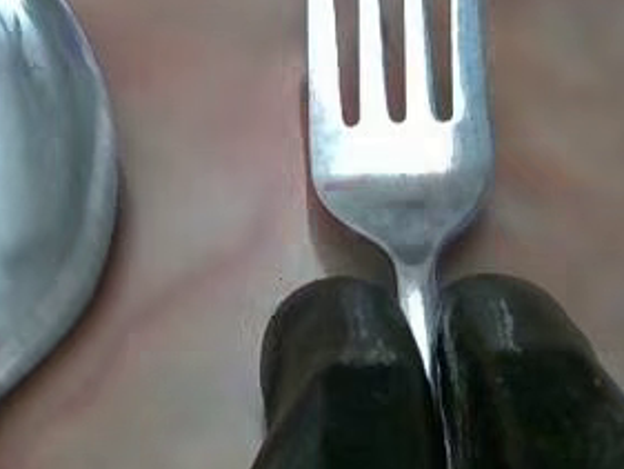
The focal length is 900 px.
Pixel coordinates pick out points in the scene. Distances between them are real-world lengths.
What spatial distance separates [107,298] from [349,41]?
0.053 meters

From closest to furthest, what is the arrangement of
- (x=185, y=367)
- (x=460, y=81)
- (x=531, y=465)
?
(x=531, y=465) → (x=185, y=367) → (x=460, y=81)

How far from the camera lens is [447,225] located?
4.77 inches

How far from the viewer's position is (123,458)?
0.329ft

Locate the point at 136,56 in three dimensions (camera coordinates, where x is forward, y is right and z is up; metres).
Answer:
(0.130, -0.026, 0.026)

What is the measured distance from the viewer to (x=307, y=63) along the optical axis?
130 mm

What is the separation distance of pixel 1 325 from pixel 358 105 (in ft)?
0.194

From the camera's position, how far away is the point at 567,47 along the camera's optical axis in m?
0.135

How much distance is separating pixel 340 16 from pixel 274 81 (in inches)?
0.61

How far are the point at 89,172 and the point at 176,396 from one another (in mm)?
29

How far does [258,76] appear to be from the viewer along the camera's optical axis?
0.128 metres

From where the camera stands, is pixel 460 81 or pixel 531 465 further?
pixel 460 81

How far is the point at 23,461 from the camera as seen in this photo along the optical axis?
99 millimetres

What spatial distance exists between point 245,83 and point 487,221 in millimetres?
39

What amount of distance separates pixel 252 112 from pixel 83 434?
50mm

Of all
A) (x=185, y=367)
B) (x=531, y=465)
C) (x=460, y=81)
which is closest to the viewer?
(x=531, y=465)

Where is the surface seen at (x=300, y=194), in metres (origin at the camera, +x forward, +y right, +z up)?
(0.119, -0.002, 0.005)

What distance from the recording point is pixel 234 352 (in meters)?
0.107

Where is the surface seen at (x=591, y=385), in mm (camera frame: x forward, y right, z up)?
(78, 25, -13)

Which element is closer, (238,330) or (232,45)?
(238,330)

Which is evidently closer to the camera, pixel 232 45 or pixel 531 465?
pixel 531 465

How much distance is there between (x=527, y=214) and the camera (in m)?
0.120

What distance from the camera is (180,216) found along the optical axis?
11.6cm
